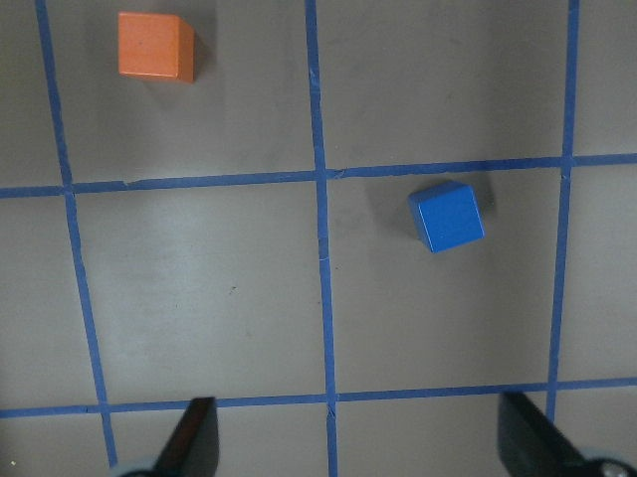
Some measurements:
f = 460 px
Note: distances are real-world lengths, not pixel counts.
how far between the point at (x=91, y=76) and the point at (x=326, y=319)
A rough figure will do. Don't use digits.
Thirty-two centimetres.

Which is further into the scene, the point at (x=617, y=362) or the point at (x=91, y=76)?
The point at (x=617, y=362).

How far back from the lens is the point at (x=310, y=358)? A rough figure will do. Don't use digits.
Forty-nine centimetres.

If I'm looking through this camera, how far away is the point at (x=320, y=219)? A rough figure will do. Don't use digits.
Forty-six centimetres.

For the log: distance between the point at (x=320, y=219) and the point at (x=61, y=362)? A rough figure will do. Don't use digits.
Thirty-one centimetres.

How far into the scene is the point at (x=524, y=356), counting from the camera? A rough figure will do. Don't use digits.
Forty-nine centimetres.

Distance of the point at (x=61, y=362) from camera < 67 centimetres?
Yes.

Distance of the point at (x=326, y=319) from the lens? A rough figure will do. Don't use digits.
Forty-eight centimetres.

